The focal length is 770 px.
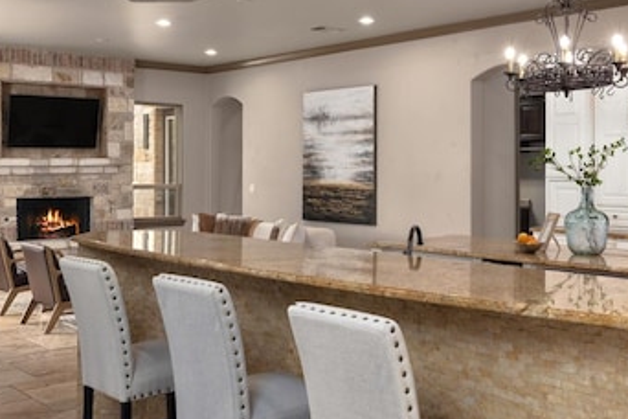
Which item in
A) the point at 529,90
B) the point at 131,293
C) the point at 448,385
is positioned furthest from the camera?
the point at 529,90

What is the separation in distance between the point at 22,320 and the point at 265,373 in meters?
4.89

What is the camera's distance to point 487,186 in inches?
306

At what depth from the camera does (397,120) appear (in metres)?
8.37

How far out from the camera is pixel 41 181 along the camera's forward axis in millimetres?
9907

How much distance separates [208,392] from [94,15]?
5.70 meters

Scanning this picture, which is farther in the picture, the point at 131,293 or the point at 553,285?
the point at 131,293

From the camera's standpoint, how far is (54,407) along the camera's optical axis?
4.73m

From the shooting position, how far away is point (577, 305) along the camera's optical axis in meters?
1.91

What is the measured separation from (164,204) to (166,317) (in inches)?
351

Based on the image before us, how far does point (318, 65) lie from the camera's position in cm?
938

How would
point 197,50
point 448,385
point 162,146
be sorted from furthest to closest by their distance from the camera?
point 162,146 → point 197,50 → point 448,385

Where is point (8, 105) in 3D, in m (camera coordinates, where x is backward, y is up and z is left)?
(-9.61, 1.27, 3.71)

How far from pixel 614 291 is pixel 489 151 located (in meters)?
5.75

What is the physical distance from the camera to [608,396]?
206cm

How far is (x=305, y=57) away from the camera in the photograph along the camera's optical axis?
31.3 feet

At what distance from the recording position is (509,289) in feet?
7.20

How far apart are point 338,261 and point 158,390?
952mm

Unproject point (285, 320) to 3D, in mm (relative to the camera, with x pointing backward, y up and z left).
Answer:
(-3110, -440, 109)

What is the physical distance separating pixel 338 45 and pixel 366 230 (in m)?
2.20

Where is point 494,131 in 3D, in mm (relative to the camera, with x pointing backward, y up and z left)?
(-7774, 802, -1863)

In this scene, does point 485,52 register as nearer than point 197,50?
Yes

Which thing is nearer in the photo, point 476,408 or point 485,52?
point 476,408
